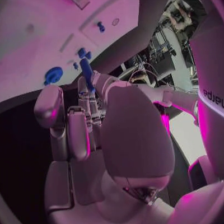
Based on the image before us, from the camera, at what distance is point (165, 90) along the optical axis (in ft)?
1.393

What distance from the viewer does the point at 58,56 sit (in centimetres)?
14.5

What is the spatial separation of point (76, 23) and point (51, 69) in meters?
0.133

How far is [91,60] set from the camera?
0.292 meters

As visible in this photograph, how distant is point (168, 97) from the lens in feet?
1.352

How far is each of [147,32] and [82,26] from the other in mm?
371

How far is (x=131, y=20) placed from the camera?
17.1cm

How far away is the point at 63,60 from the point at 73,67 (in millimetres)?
75

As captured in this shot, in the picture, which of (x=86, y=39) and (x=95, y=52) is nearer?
(x=86, y=39)

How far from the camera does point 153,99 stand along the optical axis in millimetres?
421

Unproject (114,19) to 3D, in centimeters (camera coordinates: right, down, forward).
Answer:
(0.7, -19.1, 13.7)

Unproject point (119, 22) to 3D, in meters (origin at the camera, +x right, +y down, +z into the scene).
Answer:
(0.023, -0.205, 0.157)

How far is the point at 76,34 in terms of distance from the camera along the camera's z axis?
12.5 cm

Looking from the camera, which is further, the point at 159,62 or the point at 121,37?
the point at 159,62

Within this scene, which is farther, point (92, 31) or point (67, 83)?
point (67, 83)

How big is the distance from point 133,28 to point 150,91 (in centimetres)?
28.8

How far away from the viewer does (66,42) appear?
0.126m
